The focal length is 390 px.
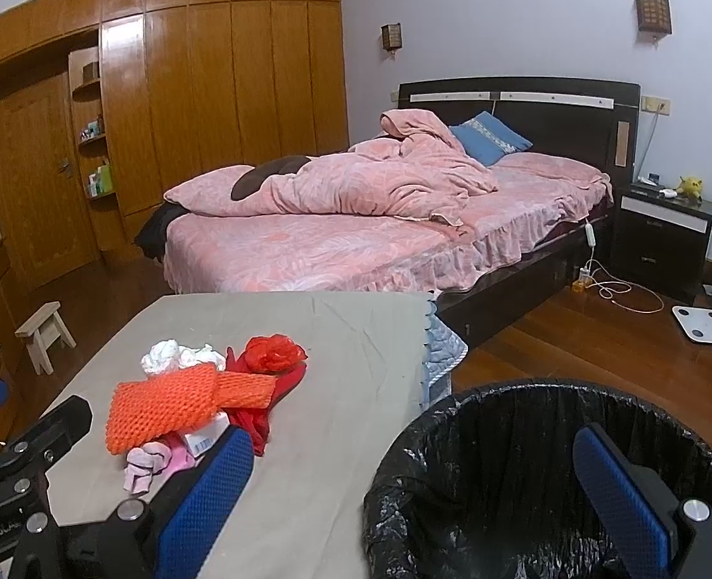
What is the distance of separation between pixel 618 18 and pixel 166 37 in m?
3.203

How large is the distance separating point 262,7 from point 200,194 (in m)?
2.339

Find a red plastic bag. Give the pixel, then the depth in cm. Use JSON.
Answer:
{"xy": [271, 353], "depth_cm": 47.6}

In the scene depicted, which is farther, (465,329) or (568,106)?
(568,106)

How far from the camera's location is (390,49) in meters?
2.878

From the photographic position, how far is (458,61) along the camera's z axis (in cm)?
243.1

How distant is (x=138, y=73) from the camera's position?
242.0 centimetres

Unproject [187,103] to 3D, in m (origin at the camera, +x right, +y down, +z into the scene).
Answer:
(-1.454, -1.552, 2.775)

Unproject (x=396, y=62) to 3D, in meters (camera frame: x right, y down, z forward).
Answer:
(0.275, -1.947, 2.913)

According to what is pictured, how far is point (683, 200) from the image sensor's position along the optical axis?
1323 mm

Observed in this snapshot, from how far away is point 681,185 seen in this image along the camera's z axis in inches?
55.25

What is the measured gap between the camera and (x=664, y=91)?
1359 mm

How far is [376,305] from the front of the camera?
0.633m

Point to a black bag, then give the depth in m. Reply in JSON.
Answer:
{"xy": [546, 541], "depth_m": 0.348}

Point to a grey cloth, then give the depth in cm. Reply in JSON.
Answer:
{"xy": [318, 363], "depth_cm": 50.7}

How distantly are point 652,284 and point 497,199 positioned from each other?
94.4 centimetres

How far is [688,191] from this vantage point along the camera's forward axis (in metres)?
1.367

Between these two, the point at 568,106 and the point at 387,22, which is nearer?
the point at 568,106

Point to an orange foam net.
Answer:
(179, 407)

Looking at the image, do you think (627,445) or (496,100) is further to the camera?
(496,100)

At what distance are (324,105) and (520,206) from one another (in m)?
2.803
